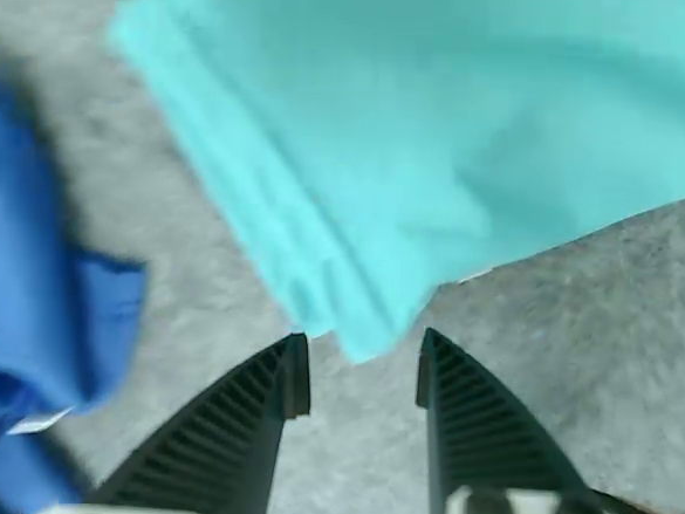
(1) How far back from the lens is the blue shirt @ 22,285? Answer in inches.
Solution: ~7.3 inches
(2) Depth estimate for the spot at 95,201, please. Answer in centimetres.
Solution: ~20.5 centimetres
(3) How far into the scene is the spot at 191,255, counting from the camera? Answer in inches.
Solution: ~8.3 inches
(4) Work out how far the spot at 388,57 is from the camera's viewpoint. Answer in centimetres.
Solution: ~18.7 centimetres
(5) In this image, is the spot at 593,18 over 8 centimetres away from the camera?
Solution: yes
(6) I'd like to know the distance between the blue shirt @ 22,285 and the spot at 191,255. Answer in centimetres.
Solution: ~5.9 centimetres
